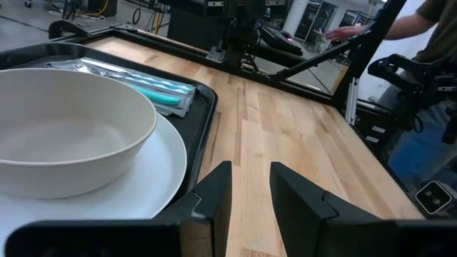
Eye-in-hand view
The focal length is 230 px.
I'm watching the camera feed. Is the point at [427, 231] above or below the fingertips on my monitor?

In the camera image, the point at [427, 231] is below the fingertips.

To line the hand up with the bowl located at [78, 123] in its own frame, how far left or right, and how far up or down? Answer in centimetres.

The gripper should go 20.4 cm left and 3.5 cm down.

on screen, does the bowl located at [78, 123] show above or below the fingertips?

The bowl located at [78, 123] appears above the fingertips in the picture.

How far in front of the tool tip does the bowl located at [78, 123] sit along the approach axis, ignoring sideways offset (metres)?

The bowl located at [78, 123] is 0.180 m ahead.

